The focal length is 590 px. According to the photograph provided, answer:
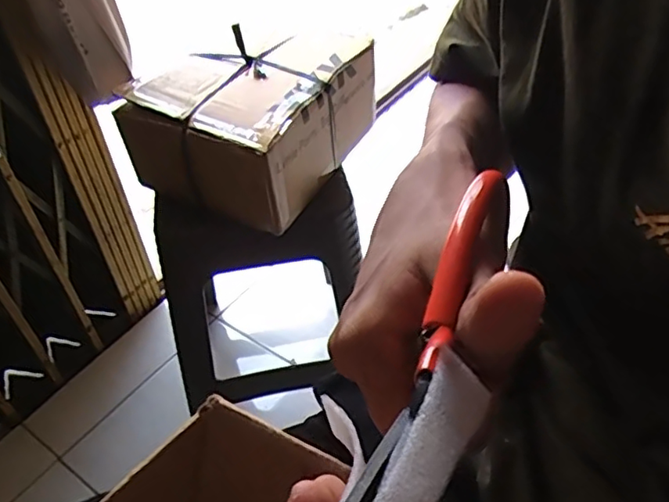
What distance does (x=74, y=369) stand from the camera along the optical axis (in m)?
1.182

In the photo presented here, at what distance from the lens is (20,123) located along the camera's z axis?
94.7 centimetres

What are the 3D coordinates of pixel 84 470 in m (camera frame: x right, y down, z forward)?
(-0.463, 0.406, 1.067)

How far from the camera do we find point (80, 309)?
1153 millimetres

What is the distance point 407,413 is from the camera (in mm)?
169

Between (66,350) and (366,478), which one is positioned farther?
(66,350)

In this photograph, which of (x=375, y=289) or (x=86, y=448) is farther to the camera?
(x=86, y=448)

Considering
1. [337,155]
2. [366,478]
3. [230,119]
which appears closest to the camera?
[366,478]

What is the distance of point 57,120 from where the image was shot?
3.174ft

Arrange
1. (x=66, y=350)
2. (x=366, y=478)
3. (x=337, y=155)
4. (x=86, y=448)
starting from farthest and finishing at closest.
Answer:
(x=66, y=350)
(x=86, y=448)
(x=337, y=155)
(x=366, y=478)

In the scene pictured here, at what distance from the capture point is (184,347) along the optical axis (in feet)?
3.024

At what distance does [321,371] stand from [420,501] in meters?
0.844

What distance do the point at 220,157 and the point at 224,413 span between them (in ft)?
1.764

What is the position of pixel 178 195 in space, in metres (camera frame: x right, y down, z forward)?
(-0.207, -0.074, 0.778)

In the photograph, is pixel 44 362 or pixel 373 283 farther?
pixel 44 362

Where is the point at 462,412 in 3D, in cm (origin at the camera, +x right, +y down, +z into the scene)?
(3.7, 4.7, 16.8)

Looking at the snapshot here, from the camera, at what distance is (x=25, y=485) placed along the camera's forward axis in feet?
3.248

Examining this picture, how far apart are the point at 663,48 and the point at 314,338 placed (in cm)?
130.8

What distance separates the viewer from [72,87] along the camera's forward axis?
0.973m

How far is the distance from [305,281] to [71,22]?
81.1cm

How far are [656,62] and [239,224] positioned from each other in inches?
22.67

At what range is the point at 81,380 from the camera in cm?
116.0

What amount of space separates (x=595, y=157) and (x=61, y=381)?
1161mm
